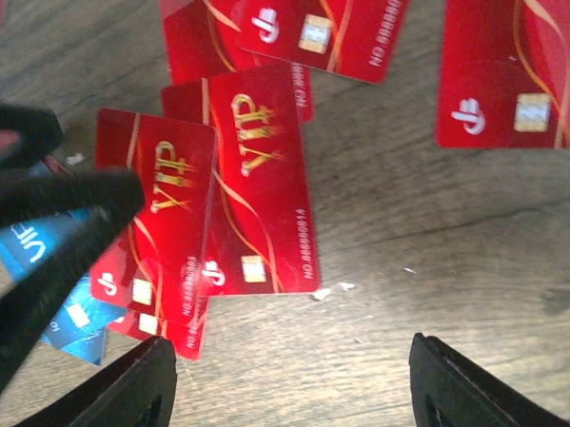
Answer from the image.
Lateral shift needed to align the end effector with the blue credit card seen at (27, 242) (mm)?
Around 127 millimeters to the left.
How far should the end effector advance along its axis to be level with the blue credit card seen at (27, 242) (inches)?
3.3 inches from the fingertips.
